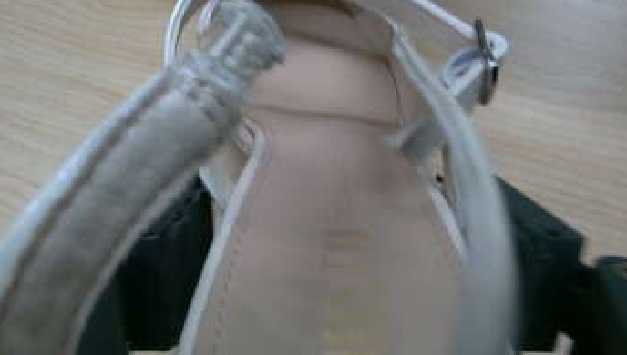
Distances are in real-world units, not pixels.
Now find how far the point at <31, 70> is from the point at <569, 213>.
About 229 mm
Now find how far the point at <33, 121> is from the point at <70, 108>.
About 15 mm
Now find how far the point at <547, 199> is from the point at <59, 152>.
About 185 mm
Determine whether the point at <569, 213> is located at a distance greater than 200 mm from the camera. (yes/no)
No
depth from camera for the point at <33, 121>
About 156 mm
